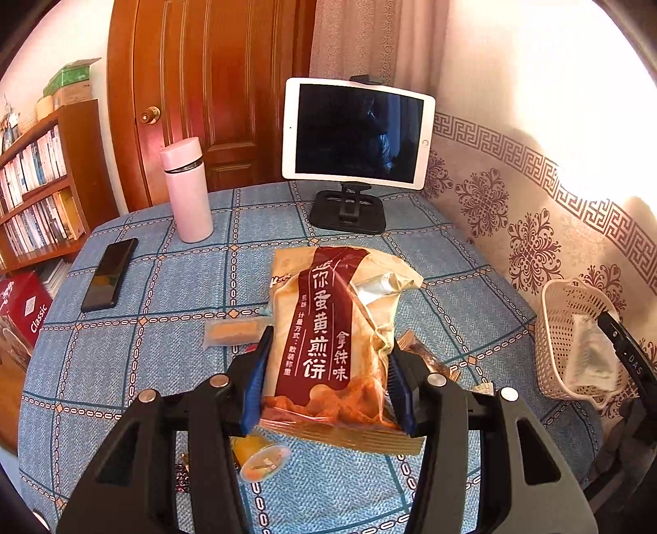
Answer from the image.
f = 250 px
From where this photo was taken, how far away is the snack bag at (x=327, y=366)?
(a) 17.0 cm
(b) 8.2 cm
b
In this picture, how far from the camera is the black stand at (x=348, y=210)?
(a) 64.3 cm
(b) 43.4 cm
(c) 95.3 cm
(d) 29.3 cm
b
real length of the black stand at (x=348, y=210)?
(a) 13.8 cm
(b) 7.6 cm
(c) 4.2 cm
a
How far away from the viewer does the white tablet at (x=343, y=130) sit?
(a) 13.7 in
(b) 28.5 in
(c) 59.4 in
a
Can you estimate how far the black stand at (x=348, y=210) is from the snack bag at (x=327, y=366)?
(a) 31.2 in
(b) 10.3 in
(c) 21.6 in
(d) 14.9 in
d
